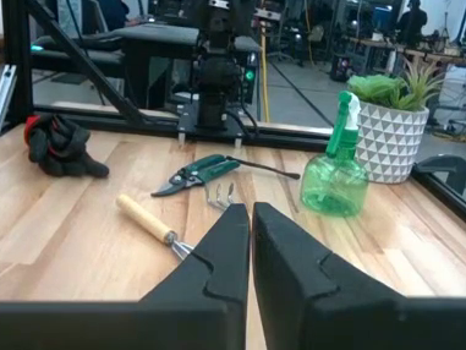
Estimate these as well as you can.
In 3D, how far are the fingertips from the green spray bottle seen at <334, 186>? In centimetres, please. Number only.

42.4

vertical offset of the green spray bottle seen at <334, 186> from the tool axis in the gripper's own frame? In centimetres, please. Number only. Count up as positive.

-16.4

